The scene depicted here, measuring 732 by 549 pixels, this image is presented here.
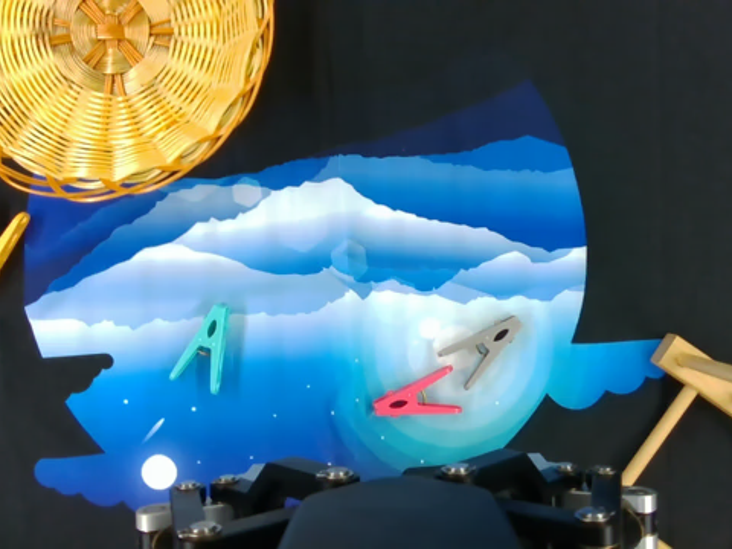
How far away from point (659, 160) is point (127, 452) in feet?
1.290

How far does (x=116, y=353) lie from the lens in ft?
1.492

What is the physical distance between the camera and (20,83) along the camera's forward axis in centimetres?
44.2

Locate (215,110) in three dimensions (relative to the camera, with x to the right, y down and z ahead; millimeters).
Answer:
(-90, -98, 422)

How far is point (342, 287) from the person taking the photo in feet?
1.469

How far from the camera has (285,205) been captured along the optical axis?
451 mm

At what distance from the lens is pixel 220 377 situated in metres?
0.449

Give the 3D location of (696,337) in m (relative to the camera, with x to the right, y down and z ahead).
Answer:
(0.215, 0.041, 0.440)

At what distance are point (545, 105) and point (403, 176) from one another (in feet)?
0.337

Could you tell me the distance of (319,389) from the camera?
449 millimetres

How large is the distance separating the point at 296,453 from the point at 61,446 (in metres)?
0.151

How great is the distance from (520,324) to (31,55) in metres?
0.350

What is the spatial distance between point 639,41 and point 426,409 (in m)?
0.275

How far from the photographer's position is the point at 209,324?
446 millimetres

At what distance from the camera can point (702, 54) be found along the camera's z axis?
0.440 meters

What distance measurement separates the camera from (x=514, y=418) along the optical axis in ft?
1.456

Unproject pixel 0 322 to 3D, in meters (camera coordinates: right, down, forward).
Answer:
(-0.234, 0.031, 0.458)

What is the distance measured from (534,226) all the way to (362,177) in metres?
0.117
